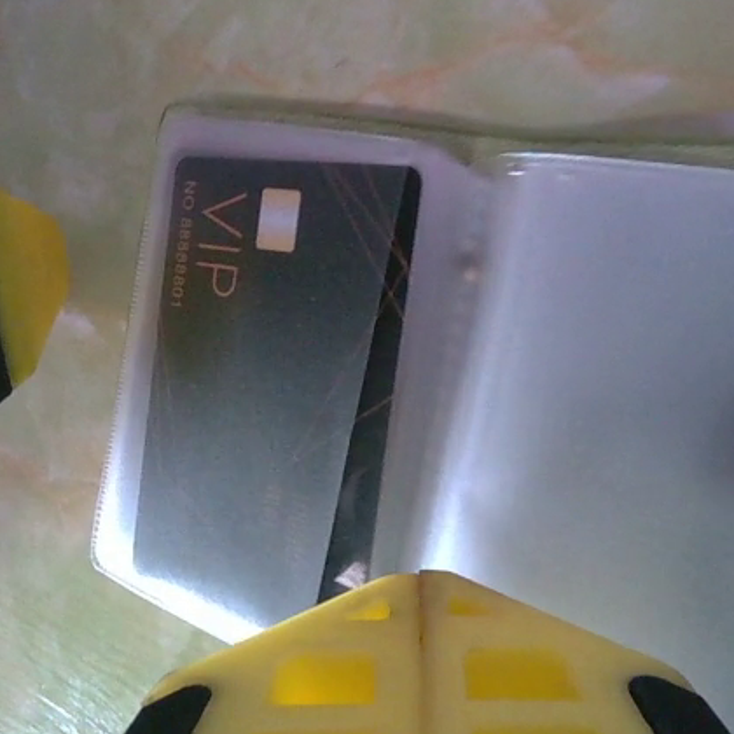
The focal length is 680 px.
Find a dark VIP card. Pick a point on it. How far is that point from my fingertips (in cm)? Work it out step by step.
Where the fingertips would meet: pixel (419, 608), depth ~ 9.3 cm
Dark VIP card: pixel (287, 254), depth ~ 12.2 cm
Ahead = object depth - fingertip depth = 12.2 - 9.3 = 2.9 cm
Right of the fingertips ~ -2.3 cm
Down from the fingertips ~ -5.2 cm
Total distance = sqrt(ahead**2 + right**2 + down**2) = sqrt(2.9**2 + (-2.3)**2 + (-5.2)**2) = 6.4 cm
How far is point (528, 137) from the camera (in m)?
0.12
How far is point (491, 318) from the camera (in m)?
0.12
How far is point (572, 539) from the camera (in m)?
0.11
